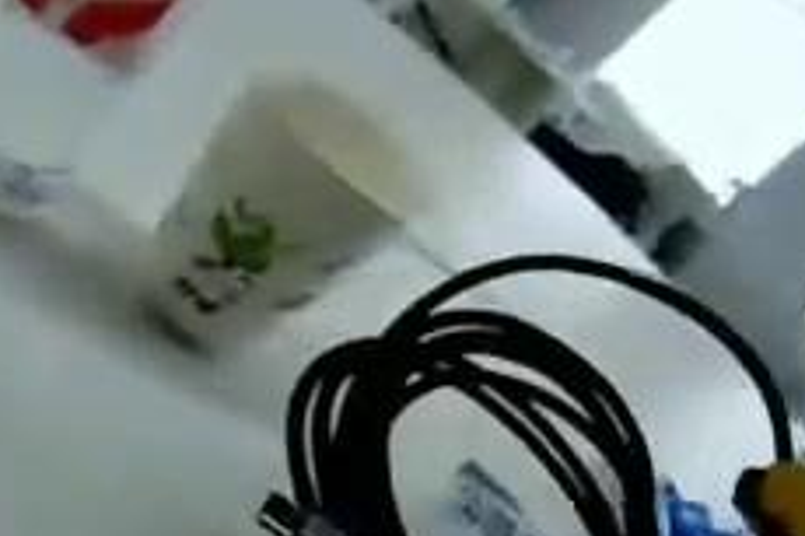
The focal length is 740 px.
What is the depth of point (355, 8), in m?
0.832
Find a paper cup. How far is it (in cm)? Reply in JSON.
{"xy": [299, 187], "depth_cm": 20.5}
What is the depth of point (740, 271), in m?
1.487
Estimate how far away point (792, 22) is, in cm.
323.3
